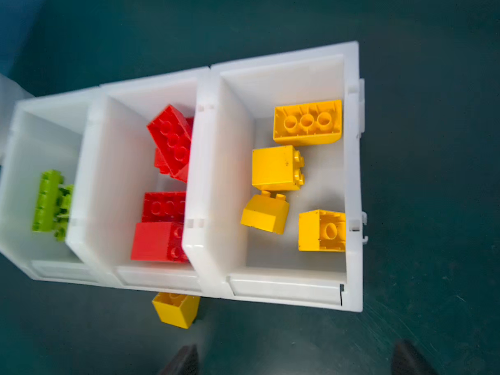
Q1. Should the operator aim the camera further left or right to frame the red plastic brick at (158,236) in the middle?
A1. left

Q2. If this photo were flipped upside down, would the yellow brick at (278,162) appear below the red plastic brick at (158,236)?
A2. yes

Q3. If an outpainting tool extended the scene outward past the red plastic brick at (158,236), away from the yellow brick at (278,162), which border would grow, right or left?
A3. left

